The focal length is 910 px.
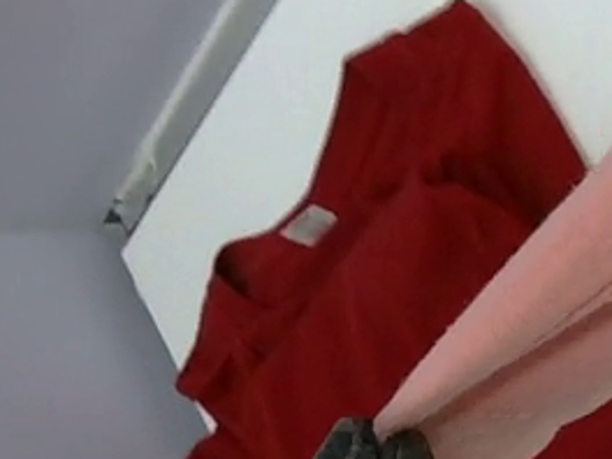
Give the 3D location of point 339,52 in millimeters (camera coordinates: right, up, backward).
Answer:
(18, 89, -474)

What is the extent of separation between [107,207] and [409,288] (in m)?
0.32

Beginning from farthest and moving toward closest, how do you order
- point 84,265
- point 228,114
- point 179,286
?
point 84,265 → point 179,286 → point 228,114

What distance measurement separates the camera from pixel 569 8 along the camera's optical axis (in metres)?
0.37

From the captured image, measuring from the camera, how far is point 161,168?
60.5 centimetres

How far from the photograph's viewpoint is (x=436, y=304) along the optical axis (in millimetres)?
388

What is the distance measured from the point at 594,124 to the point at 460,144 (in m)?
0.06

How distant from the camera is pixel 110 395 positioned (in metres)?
0.58

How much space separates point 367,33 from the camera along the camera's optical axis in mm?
459

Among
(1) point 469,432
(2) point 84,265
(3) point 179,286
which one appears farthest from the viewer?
(2) point 84,265

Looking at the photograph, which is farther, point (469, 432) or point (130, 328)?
point (130, 328)

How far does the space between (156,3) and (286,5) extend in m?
0.07

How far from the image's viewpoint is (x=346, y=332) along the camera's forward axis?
0.44 metres

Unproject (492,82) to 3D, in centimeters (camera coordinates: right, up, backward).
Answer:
(8.0, 6.2, -38.8)

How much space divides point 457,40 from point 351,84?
62 mm

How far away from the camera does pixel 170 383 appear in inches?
24.08

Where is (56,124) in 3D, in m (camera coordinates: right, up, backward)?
(-0.145, 0.060, -0.567)

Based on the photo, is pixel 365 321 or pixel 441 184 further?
pixel 365 321

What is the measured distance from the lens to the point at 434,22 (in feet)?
1.35

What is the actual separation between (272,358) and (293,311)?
0.03 metres

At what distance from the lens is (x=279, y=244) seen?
1.632 ft

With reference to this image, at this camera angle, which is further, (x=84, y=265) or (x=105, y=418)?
(x=84, y=265)

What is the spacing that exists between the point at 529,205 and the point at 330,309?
12.0 cm
